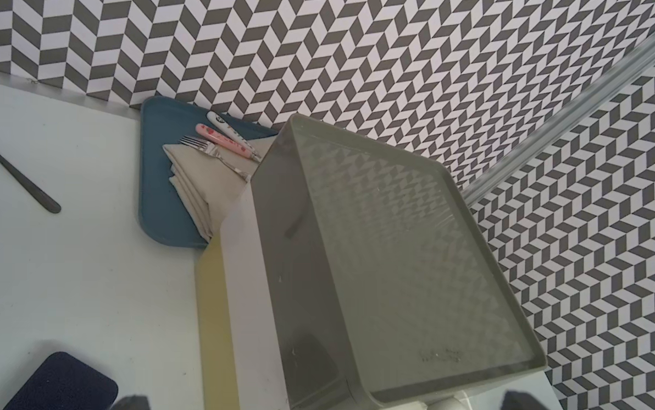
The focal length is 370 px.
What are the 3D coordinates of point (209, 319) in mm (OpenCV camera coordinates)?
(-113, 102, 348)

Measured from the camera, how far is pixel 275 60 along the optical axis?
0.495 metres

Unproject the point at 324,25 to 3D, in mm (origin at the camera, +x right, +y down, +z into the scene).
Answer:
(-4, -219, 477)

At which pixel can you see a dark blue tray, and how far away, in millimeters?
(166,195), 414 millimeters

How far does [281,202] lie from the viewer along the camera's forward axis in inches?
10.61

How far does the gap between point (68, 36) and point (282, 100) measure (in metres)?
0.276

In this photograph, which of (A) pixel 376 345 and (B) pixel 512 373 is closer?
(A) pixel 376 345

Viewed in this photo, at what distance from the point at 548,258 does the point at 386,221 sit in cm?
66.7

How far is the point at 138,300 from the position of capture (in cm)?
34.6

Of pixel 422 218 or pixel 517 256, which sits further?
pixel 517 256

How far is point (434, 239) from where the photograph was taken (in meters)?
0.317

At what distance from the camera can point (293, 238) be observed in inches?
10.04

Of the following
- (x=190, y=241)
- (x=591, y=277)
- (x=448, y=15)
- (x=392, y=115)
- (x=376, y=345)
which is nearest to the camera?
(x=376, y=345)

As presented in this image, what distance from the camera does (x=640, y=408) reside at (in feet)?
2.186

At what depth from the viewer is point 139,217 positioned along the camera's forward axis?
15.07 inches

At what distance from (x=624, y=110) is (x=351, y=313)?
2.551 ft

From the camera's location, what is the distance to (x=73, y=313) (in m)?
0.306

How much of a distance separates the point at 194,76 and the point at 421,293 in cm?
38.3
